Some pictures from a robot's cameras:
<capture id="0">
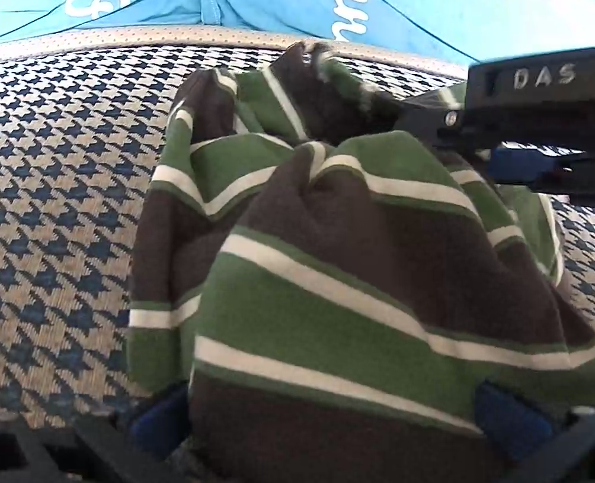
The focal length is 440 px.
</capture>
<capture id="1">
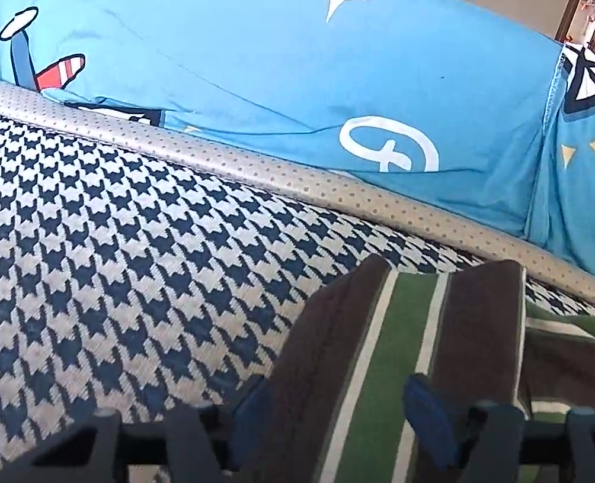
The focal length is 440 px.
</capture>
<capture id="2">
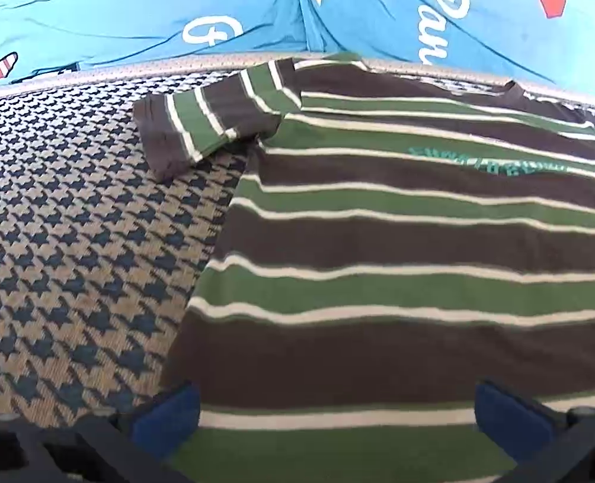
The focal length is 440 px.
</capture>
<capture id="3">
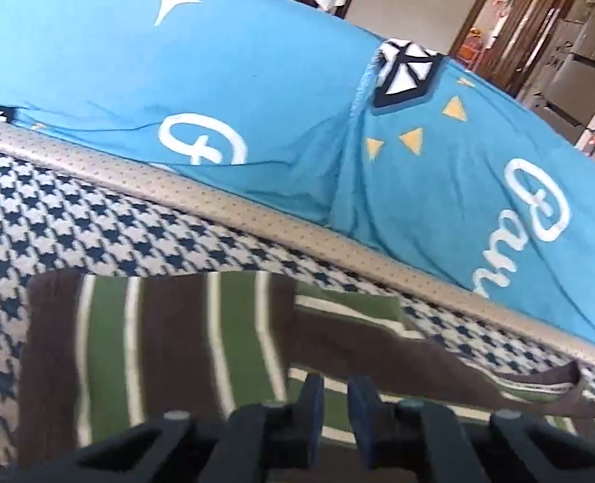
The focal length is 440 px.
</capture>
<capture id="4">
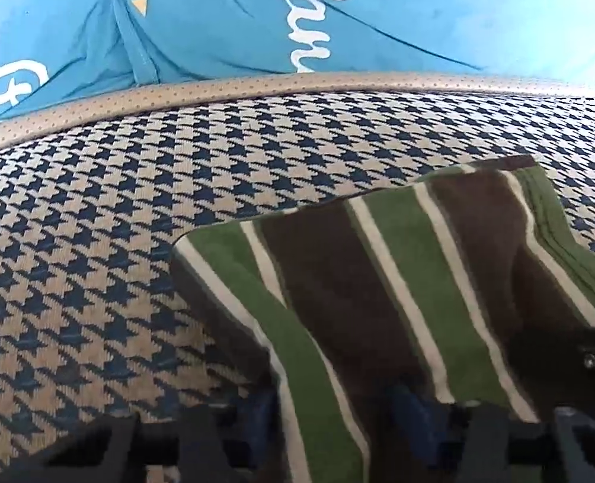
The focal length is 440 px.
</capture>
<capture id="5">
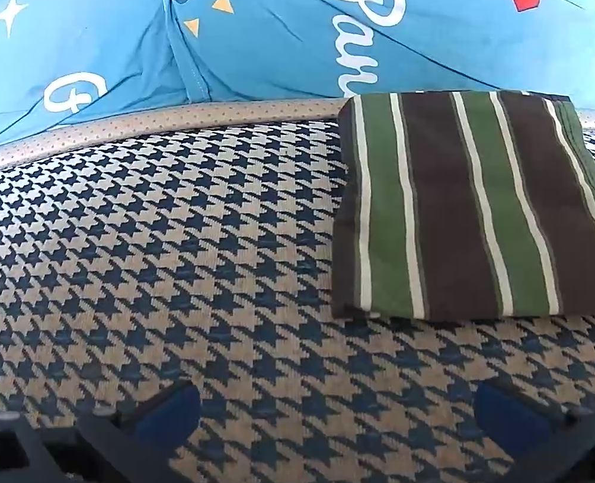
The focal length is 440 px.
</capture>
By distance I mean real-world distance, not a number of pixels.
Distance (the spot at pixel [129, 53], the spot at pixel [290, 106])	16.8 centimeters
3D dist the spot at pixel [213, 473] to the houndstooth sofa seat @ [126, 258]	15.4 centimeters
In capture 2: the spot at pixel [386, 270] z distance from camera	22.4 centimeters
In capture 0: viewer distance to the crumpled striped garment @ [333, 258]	12.3 centimeters
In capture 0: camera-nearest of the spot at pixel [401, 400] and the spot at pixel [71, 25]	The spot at pixel [401, 400]
